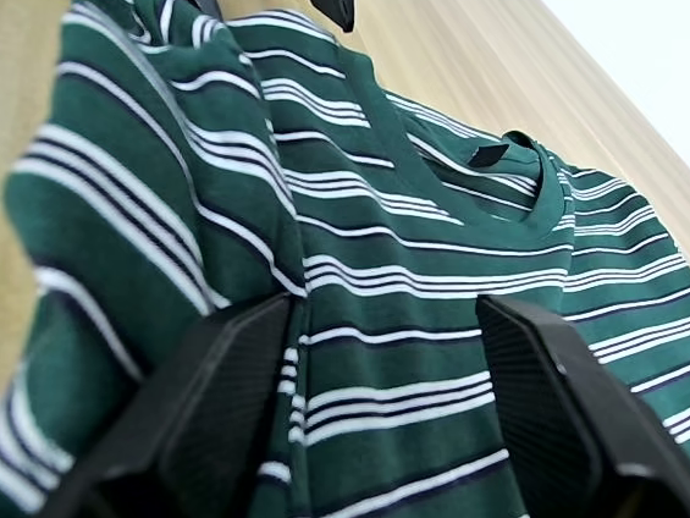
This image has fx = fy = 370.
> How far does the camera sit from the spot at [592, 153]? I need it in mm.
371 millimetres.
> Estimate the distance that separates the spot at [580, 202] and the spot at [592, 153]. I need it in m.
0.133 metres.
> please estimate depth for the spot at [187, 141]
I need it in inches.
4.0 inches.
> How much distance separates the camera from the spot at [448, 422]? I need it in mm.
110 millimetres.
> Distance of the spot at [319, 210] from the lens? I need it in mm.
139 millimetres.
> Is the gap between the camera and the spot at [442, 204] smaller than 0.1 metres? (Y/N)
N.
